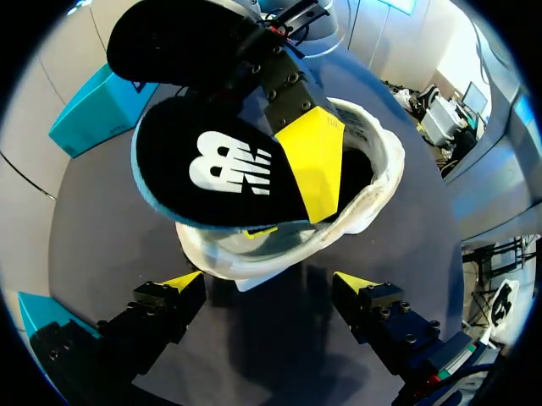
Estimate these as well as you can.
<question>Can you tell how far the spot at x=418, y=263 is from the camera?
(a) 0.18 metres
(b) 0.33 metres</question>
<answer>(a) 0.18 metres</answer>
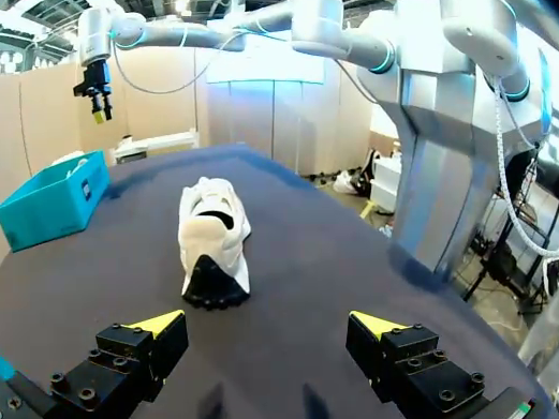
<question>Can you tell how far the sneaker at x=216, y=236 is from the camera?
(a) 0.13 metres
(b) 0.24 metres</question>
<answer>(b) 0.24 metres</answer>
